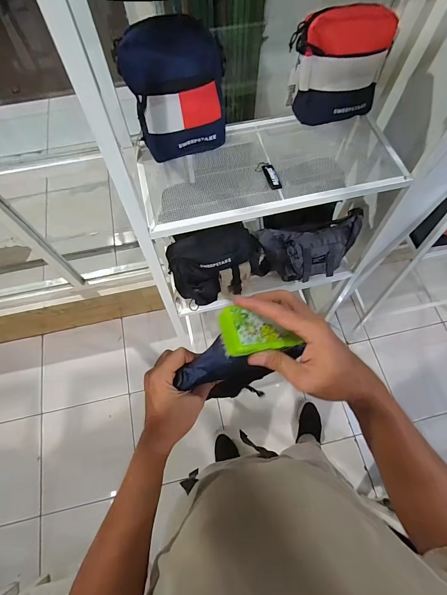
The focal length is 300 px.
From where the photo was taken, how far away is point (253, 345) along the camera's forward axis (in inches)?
11.77

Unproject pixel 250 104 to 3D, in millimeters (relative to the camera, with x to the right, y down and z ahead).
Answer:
(99, -698, 1079)

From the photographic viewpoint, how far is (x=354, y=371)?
302 mm

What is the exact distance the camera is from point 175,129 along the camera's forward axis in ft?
1.85

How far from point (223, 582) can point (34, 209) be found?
2254 mm

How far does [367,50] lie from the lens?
1.870 feet

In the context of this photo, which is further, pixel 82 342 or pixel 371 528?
pixel 82 342

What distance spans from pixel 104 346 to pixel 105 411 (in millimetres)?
302

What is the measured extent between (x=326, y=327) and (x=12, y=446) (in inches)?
62.58

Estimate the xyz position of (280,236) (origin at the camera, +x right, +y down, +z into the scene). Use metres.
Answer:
(0.151, -0.161, 0.793)

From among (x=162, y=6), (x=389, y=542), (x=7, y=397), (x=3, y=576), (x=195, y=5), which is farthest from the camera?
(x=7, y=397)

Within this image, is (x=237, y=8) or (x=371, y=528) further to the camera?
(x=237, y=8)

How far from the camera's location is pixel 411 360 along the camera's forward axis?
1.45 metres

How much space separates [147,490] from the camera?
0.37m

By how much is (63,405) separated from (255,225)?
1.20 meters

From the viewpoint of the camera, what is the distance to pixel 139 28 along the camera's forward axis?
1.627 ft

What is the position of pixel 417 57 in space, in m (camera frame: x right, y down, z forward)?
(0.393, -0.487, 0.609)

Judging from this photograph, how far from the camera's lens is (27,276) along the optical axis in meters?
1.66

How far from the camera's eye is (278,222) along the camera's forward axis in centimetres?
84.1

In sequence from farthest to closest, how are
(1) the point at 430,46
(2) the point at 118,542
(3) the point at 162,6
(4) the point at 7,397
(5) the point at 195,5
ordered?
(4) the point at 7,397, (5) the point at 195,5, (1) the point at 430,46, (3) the point at 162,6, (2) the point at 118,542

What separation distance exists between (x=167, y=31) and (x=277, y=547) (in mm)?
717

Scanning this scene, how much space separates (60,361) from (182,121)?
4.311ft
